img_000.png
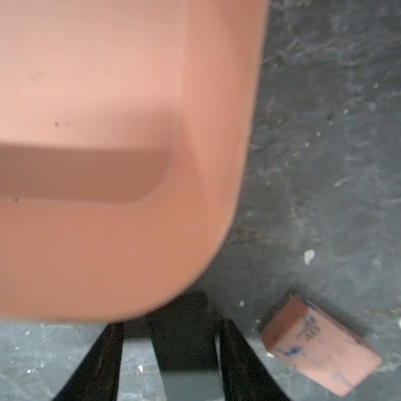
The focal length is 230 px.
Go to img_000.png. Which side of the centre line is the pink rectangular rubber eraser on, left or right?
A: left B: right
B: right

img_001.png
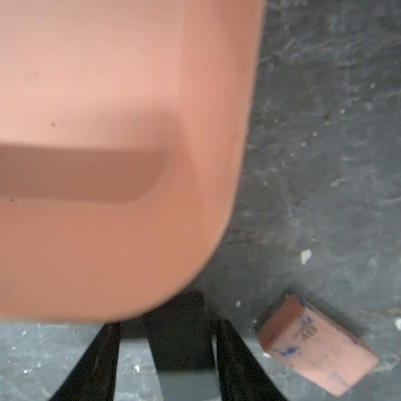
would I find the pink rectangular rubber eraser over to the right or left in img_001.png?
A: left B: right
B: right

